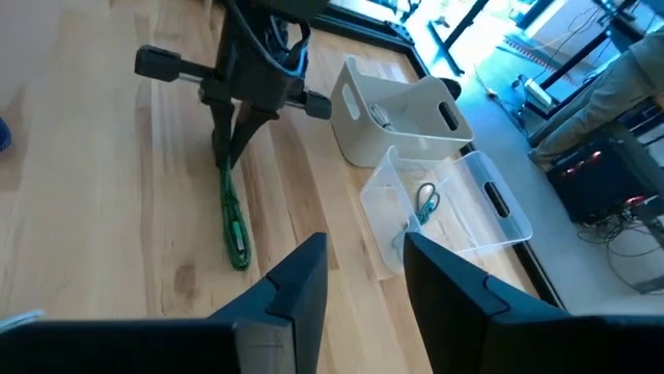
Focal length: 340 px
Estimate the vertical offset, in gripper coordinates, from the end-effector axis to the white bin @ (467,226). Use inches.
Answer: 6.9 in down.
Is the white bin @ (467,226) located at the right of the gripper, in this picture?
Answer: Yep.
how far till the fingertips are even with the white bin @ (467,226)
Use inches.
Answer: Approx. 14.0 in.
